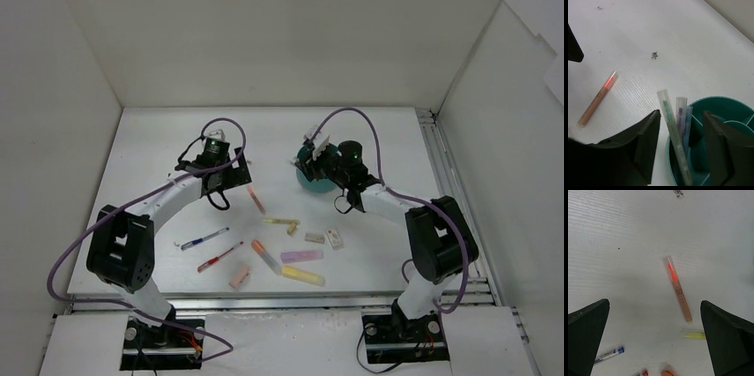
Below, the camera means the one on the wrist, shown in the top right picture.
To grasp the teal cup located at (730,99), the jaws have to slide right.
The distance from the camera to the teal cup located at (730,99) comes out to 22 centimeters.
